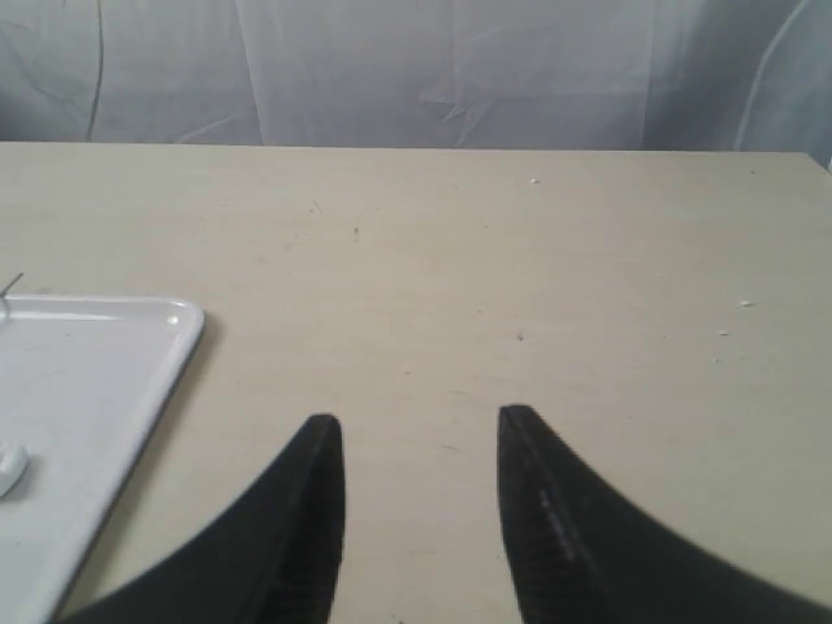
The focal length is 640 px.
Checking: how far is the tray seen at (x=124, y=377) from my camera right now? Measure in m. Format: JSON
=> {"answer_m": 0.383}
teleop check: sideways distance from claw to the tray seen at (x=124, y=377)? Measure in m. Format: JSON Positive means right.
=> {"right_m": -0.171}
